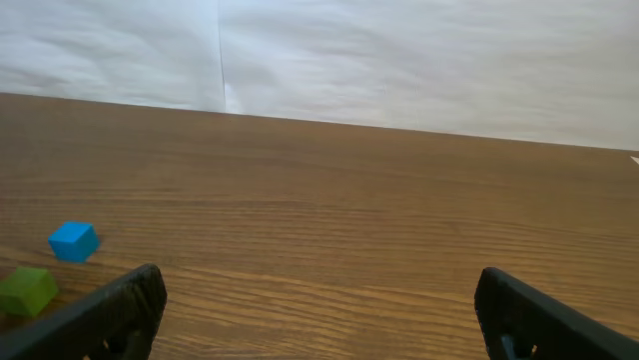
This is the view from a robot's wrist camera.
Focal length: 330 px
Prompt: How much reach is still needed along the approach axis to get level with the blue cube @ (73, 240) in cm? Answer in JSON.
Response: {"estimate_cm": 16.2}

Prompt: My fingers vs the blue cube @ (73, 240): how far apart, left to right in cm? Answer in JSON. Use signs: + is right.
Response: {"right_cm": -23.0}

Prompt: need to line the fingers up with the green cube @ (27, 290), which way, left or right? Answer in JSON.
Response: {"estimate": "left"}

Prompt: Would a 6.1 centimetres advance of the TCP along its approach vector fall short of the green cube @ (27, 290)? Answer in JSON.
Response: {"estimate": true}

